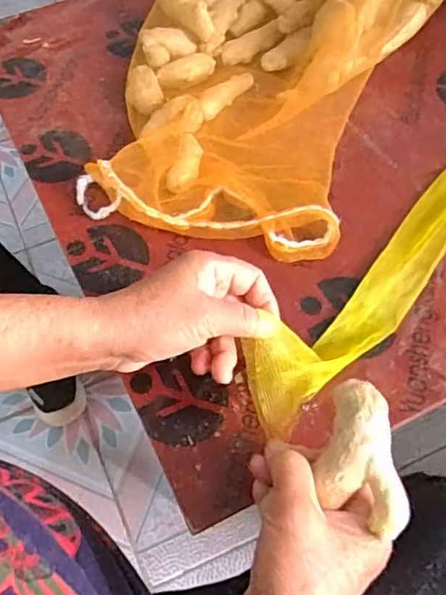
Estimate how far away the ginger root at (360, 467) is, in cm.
31.4
